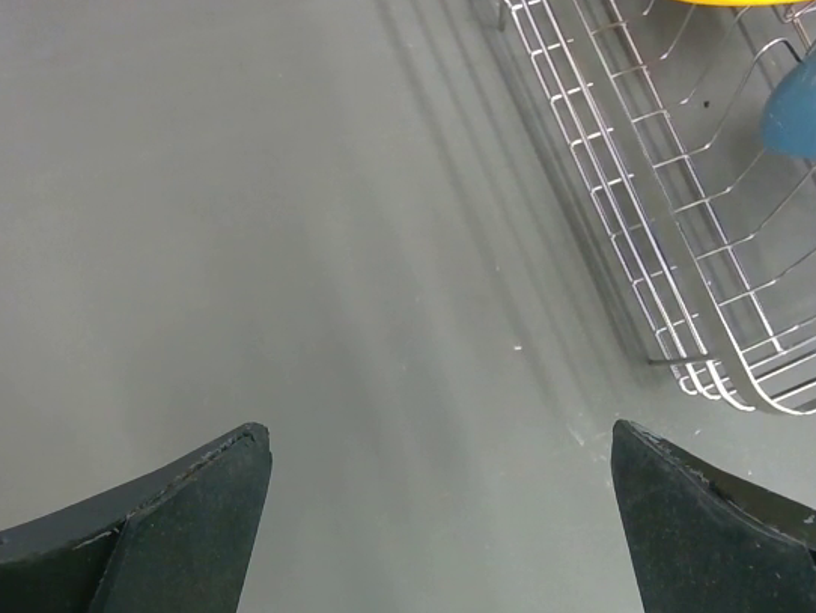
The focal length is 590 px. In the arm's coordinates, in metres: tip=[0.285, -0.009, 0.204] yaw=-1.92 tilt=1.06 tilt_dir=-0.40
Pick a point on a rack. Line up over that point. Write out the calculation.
Rack: at (762, 261)
Going straight down, the gripper lands at: (414, 456)
Offset right in the picture ≈ 0.220 m
Offset up in the picture ≈ 0.123 m
Picture right, in the arm's axes = (cos(yaw), sin(yaw)) = (cos(-1.92), sin(-1.92)) = (-0.342, -0.940)
Picture up, in the arm's axes = (-sin(yaw), cos(yaw)) = (0.940, -0.342)
Move = offset right × picture right + offset up × picture up = 0.220 × (-0.342, -0.940) + 0.123 × (0.940, -0.342) = (0.040, -0.249) m
Goal = tip + move = (0.285, -0.009) + (0.040, -0.249) = (0.325, -0.258) m
Distance to move = √(0.040² + (-0.249)²) = 0.252 m
Already lined up (within 0.02 m)? 0.252 ≥ 0.02, so no
